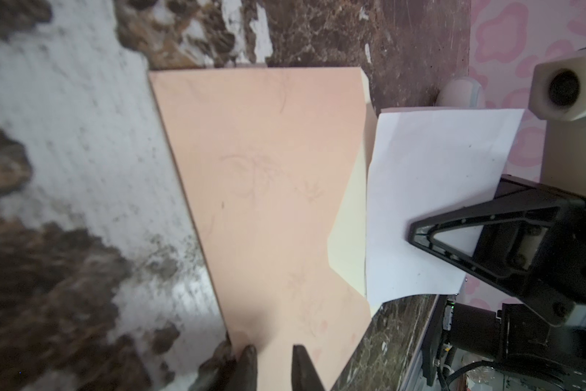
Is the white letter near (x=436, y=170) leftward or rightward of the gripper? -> Right.
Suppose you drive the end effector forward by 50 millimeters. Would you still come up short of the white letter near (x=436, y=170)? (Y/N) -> Y.
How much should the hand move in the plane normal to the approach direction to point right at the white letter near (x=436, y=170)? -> Right by 107 millimeters, then up by 43 millimeters.
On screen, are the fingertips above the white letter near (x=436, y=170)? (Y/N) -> N.
